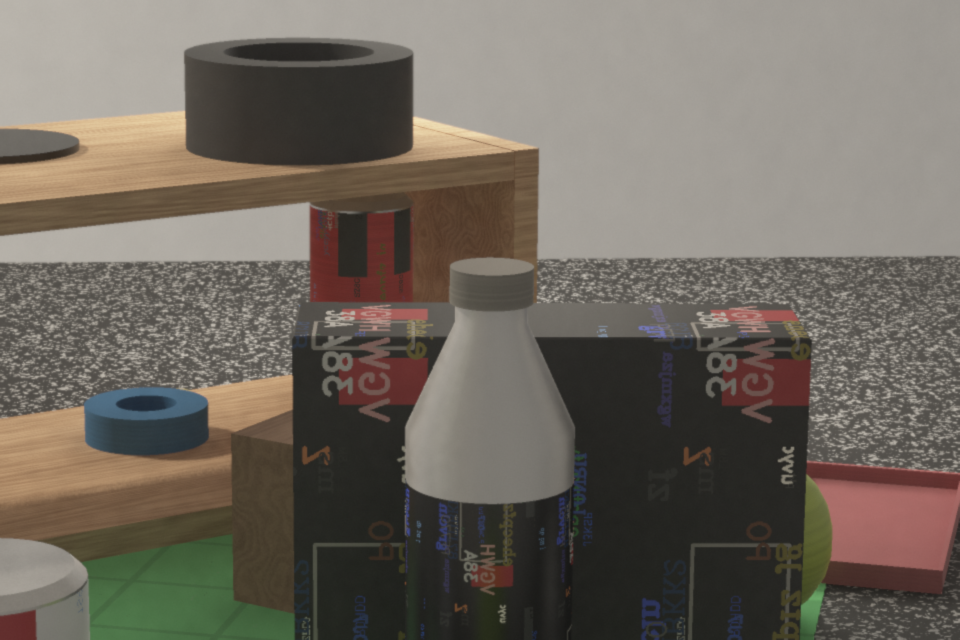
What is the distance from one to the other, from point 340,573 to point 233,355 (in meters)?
0.604

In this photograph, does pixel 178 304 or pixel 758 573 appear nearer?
pixel 758 573

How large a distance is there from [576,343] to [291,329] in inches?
27.41

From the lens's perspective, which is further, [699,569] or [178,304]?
[178,304]

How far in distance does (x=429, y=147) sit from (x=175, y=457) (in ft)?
0.676

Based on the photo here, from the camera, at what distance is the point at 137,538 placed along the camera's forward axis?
46.99 inches

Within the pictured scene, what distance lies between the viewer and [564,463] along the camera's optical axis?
0.899 m

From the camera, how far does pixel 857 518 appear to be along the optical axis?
4.084ft

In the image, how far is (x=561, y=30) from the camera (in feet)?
13.998

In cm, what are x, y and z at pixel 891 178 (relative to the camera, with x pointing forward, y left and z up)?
(477.4, -77.8, 26.8)

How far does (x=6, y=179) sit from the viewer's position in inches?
46.46

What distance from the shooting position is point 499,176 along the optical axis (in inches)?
49.91

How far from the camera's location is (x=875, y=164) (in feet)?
15.561

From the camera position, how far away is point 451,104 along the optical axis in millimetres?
4168

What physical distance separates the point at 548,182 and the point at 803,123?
1.898 feet

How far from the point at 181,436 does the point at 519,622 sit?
0.442 meters

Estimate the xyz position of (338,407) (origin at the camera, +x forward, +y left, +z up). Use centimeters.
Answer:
(96.5, 5.4, -3.3)

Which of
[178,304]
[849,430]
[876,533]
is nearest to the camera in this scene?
[876,533]

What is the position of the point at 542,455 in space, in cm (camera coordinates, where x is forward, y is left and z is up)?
(88.9, -2.2, -4.8)

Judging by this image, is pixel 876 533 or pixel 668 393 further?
pixel 876 533

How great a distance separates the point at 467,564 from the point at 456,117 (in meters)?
3.313

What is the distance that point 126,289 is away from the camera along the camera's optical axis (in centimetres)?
174.9

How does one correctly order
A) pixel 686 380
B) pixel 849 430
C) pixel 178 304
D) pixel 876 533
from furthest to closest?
1. pixel 178 304
2. pixel 849 430
3. pixel 876 533
4. pixel 686 380
